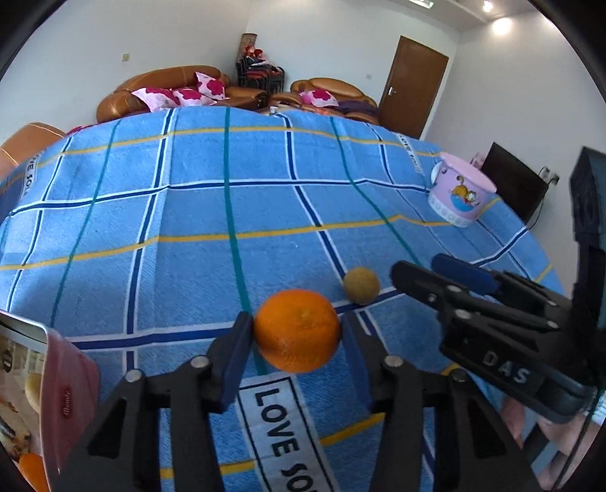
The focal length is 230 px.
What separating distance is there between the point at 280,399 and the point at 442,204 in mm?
323

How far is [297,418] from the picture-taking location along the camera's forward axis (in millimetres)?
101

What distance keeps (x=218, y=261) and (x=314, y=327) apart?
0.09m

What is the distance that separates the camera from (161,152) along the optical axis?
0.688ft

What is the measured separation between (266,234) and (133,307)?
11.8 cm

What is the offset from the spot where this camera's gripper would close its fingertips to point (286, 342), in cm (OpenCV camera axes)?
(-0.4, 0.3, -3.1)

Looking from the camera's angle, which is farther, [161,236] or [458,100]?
[458,100]

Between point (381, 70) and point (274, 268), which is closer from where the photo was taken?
point (274, 268)

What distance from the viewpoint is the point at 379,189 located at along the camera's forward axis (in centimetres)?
28.0

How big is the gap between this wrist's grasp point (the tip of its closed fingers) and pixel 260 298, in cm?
3.0

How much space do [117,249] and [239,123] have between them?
7.85 inches

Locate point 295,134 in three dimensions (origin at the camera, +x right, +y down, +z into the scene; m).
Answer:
(-0.001, -0.158, 0.263)

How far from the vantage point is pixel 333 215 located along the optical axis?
0.22 metres

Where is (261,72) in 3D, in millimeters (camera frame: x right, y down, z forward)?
(-526, -2826, 2626)

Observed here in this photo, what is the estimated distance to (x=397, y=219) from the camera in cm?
23.2

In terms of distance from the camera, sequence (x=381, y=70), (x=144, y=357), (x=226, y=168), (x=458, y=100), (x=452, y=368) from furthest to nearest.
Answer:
(x=381, y=70) → (x=458, y=100) → (x=226, y=168) → (x=452, y=368) → (x=144, y=357)

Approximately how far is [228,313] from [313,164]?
0.695 ft

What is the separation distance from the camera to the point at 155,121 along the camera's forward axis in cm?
21.1

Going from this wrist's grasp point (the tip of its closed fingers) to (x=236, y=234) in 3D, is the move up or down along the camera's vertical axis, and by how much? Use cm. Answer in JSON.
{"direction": "up", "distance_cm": 5.4}

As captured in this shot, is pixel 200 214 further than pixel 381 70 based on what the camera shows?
No

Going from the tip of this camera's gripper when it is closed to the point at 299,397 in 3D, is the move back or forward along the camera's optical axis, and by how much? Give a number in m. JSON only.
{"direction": "back", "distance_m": 0.020}

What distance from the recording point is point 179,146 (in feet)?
0.71

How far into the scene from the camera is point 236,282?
152 millimetres

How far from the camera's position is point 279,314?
0.11 m

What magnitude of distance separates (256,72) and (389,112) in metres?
2.25

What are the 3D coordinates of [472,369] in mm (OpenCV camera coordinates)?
(66, 41, 61)

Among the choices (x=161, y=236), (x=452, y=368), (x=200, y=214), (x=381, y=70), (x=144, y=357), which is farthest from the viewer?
(x=381, y=70)
